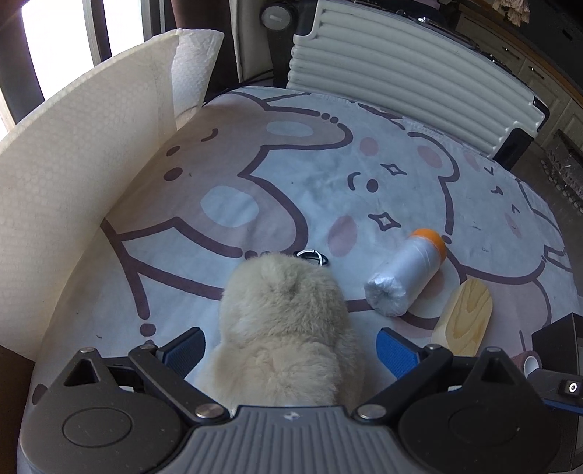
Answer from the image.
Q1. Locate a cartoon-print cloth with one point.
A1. (291,174)

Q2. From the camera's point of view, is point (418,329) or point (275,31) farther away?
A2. point (275,31)

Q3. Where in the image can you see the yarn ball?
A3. I don't see any yarn ball in this image.

